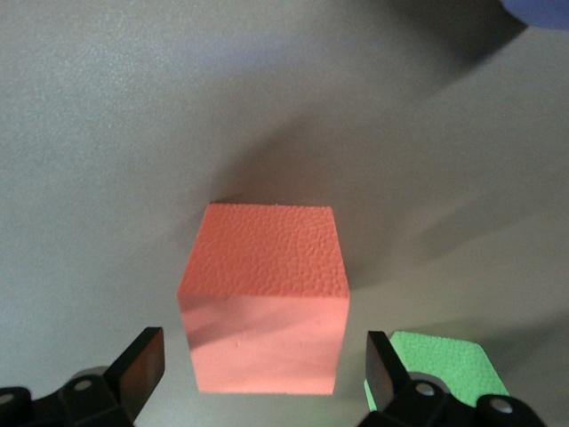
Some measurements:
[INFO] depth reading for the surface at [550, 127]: 14.5 cm
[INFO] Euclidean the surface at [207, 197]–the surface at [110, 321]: 11.4 cm
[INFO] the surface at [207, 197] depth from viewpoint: 16.4 cm
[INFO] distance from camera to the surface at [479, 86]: 13.6 cm
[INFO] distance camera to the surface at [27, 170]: 15.6 cm
